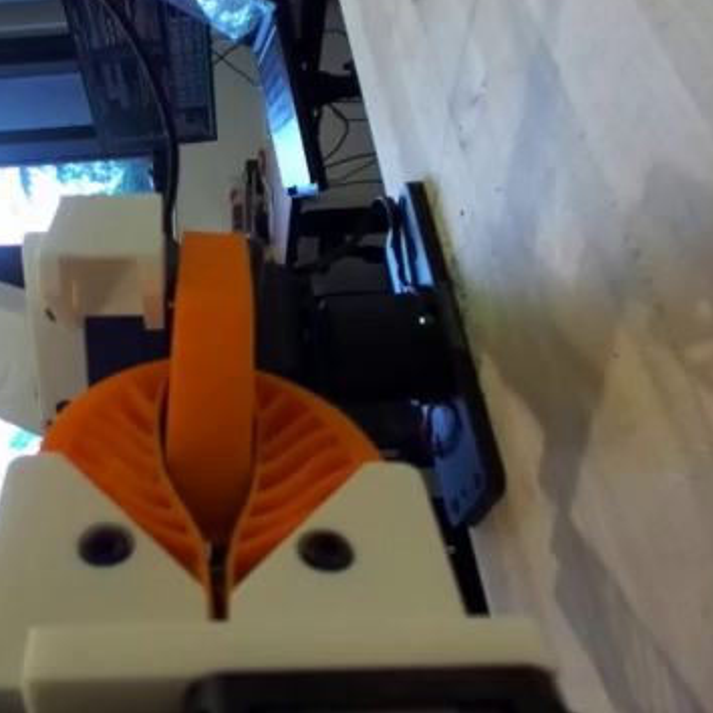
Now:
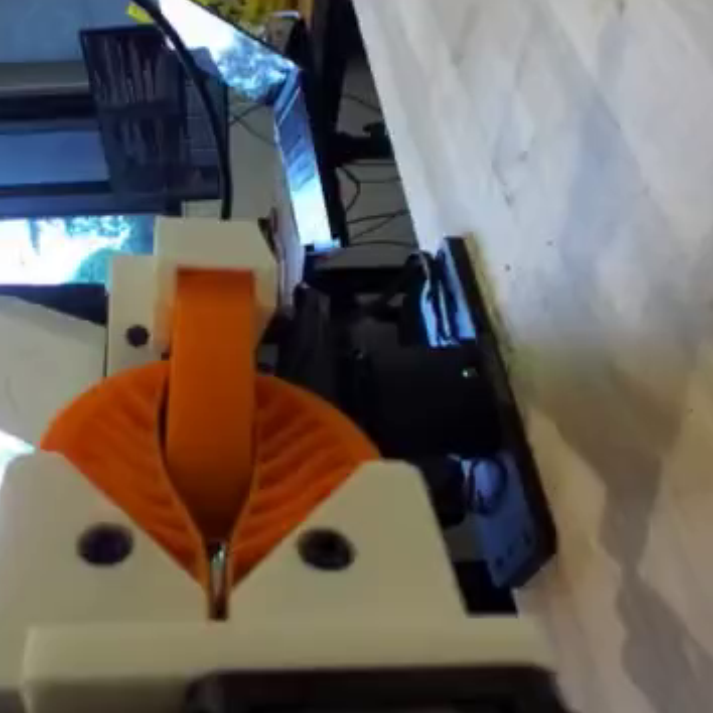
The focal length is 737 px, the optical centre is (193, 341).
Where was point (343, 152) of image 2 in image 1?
[322, 91]
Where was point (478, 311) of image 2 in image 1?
[436, 258]
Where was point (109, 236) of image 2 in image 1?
[102, 181]
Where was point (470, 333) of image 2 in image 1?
[428, 280]
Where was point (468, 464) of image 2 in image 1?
[426, 408]
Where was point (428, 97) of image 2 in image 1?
[391, 37]
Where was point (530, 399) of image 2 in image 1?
[482, 345]
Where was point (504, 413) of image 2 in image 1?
[458, 359]
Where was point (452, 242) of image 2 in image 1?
[412, 188]
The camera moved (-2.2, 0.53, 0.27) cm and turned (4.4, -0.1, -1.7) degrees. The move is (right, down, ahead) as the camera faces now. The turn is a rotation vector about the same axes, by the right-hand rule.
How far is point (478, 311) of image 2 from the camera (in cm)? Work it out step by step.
Same point in image 1: (436, 258)
Lens distortion: small
With the camera's turn undone = (436, 258) rotated by (-4.4, 0.1, 1.7) degrees = (438, 322)
Parallax in x = 438 - 478 = -40 px
Pixels from centre = 438 - 193 = 245 px
Depth = (focal length * move right - pixels from centre * move ahead) / parallax = (737 * (-2.2) - 245 * 0.27) / (-40) = (-1621.4 - 66.15) / (-40) = -1687.55 / (-40) = 42.2 cm
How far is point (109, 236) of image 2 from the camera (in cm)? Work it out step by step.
Same point in image 1: (102, 181)
Lens distortion: small
With the camera's turn undone = (102, 181) rotated by (-4.4, 0.1, 1.7) degrees = (108, 237)
Parallax in x = 108 - 109 = -1 px, too small to triangulate
Depth ~ 384.9 cm
